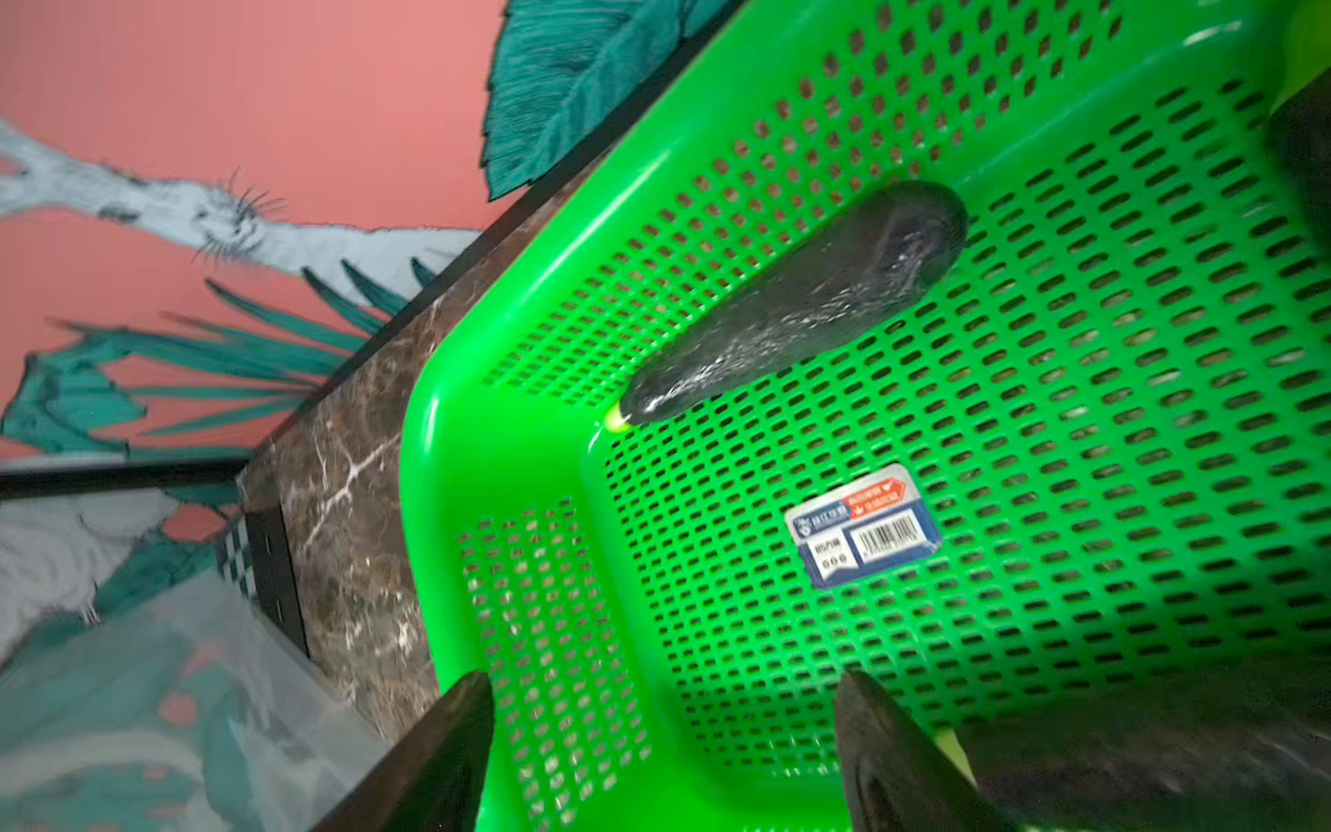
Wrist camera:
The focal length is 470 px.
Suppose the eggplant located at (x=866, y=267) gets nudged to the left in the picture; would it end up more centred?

yes

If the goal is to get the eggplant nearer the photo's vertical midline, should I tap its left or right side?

right

